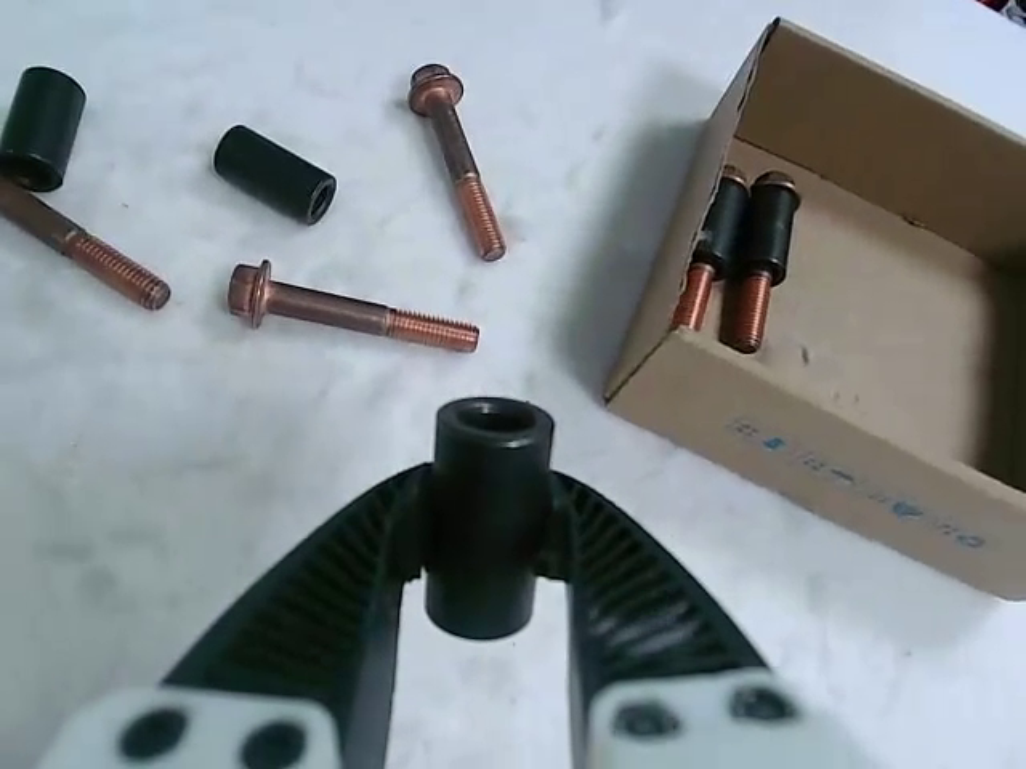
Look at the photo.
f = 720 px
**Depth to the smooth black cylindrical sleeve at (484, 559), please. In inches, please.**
4.7 inches

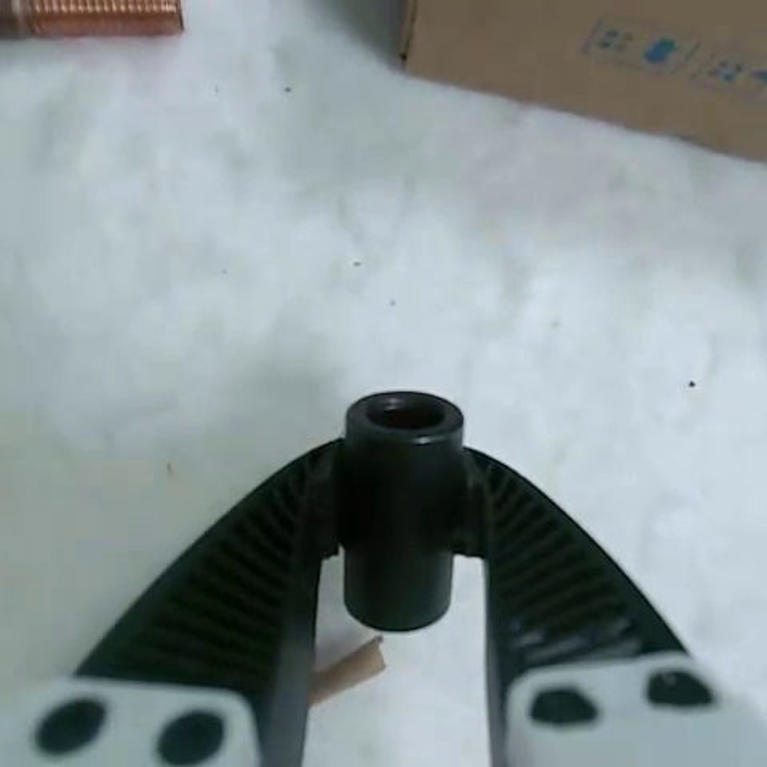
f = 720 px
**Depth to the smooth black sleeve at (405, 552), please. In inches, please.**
4.6 inches

